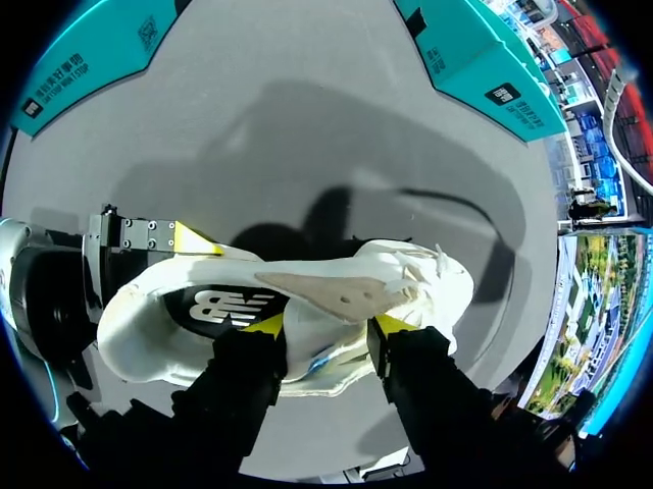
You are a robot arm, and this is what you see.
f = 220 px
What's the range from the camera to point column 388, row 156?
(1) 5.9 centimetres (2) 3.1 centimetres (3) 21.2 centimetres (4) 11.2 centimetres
3

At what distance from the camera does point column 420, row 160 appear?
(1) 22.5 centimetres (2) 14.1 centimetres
1

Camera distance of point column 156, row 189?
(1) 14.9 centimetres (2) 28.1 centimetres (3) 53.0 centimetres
1

